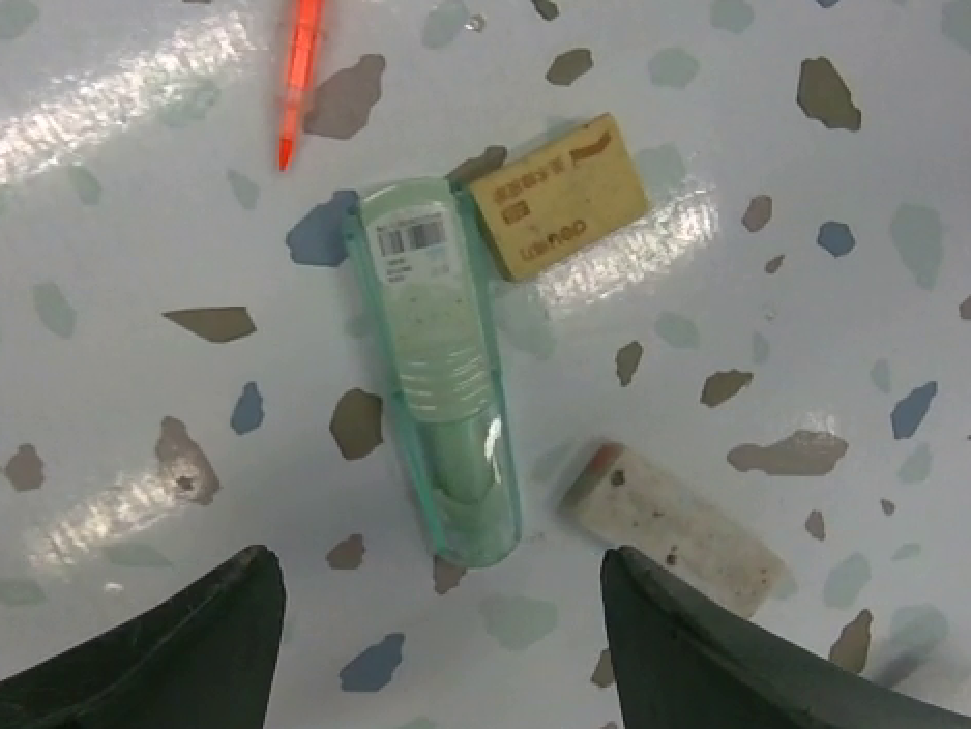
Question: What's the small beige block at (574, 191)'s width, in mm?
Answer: 21 mm

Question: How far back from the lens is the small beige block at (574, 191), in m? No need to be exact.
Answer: 0.16 m

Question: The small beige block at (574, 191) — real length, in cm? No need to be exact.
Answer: 3 cm

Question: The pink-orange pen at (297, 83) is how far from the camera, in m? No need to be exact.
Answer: 0.16 m

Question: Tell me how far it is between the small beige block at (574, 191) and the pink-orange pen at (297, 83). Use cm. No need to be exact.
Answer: 6 cm

